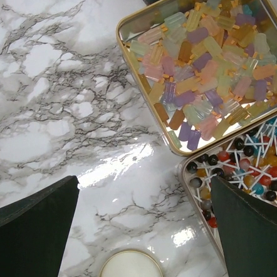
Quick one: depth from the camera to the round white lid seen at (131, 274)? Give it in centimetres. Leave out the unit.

32.3

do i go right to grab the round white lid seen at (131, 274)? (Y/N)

N

